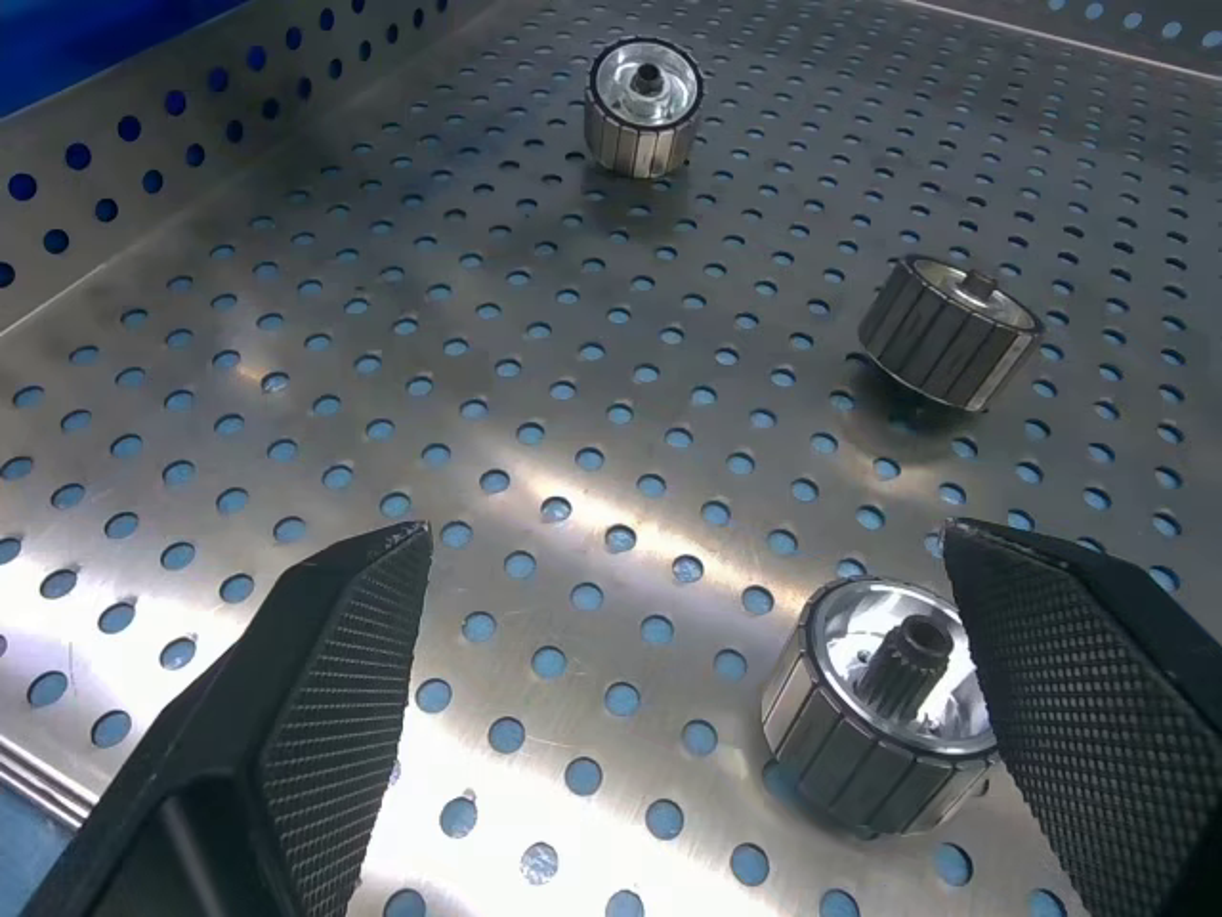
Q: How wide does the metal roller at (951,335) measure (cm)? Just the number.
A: 3.7
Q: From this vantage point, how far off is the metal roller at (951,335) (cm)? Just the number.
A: 17.4
